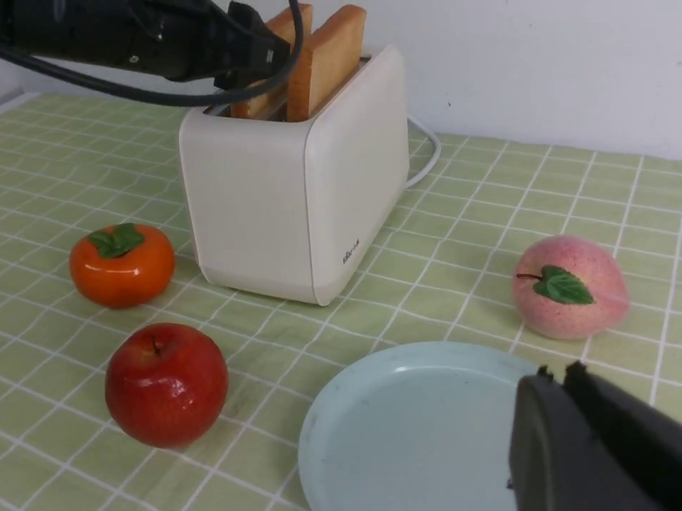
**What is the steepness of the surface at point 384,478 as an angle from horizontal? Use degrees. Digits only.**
0

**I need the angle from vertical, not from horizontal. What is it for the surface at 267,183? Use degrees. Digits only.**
3

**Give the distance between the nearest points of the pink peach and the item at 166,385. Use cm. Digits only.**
21.5

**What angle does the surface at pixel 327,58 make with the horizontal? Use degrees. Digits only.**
82

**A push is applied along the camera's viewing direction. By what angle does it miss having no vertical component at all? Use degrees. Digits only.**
34

